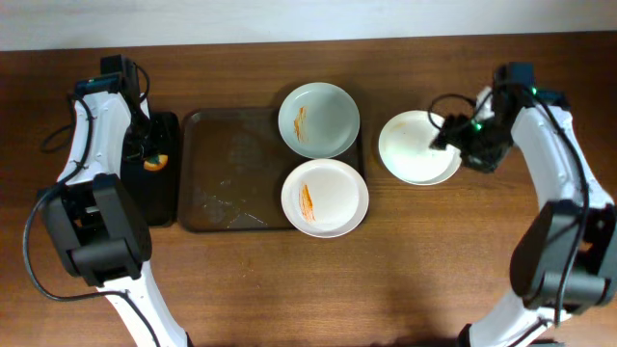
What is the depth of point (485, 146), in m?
0.74
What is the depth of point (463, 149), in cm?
77.0
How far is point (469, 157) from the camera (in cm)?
77.9
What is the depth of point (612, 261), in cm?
46.8
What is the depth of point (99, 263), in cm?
53.2
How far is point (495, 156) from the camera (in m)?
0.79
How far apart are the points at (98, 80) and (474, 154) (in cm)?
62.6
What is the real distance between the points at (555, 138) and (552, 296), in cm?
19.3
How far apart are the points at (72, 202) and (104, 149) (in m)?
0.07
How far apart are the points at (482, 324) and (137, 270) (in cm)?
50.1
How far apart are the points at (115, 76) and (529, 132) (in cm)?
59.2
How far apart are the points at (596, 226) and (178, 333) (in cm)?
58.2
